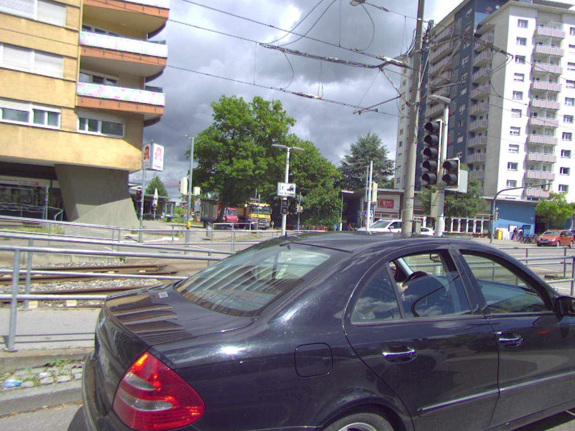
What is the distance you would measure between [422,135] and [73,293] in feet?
25.7

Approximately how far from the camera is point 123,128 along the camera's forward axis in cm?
2417

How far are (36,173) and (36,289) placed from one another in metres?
21.7

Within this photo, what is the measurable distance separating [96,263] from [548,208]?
2000 inches

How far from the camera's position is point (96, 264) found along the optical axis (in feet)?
36.7

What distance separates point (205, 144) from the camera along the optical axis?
30.2m

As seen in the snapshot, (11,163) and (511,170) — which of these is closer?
(11,163)

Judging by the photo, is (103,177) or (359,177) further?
(359,177)

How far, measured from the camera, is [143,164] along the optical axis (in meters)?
21.2

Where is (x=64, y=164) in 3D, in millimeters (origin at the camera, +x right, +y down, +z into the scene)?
(-13336, -2906, 23950)

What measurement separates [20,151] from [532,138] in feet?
230

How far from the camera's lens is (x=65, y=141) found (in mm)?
22770

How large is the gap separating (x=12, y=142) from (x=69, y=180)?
136 inches

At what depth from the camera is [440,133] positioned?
8.95 metres

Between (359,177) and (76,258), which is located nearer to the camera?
(76,258)

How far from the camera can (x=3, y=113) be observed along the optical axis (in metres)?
21.8

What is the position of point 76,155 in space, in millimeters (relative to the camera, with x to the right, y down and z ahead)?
(-12122, -3307, 23095)

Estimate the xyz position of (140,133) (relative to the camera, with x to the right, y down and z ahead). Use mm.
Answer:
(-9017, -4852, 24639)

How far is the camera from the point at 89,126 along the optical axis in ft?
94.8

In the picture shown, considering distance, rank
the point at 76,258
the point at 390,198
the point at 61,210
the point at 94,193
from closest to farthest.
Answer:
the point at 76,258 < the point at 94,193 < the point at 61,210 < the point at 390,198

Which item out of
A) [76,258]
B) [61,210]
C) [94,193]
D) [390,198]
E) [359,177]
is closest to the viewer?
[76,258]

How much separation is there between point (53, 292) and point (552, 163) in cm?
7706

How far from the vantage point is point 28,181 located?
83.3 feet
